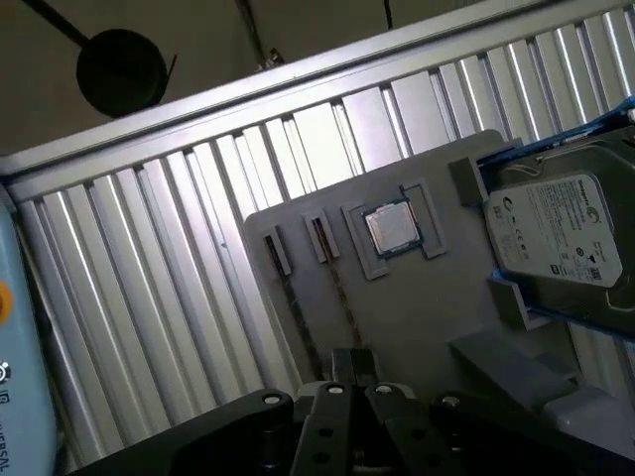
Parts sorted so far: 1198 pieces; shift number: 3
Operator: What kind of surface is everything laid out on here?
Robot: A ridged, silvery metal surface
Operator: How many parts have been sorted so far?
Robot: So far, 1198 pieces have been sorted.
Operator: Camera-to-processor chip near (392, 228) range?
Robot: 28.5 cm.
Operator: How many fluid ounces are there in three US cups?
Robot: There are 24 US fluid ounces in three US cups.
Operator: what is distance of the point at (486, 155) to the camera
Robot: 26.0 cm.
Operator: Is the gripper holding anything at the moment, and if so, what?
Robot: Nothing that can be seen
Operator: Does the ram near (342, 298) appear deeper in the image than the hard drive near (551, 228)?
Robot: Yep.
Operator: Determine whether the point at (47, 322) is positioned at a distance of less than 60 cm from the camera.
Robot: Yep.
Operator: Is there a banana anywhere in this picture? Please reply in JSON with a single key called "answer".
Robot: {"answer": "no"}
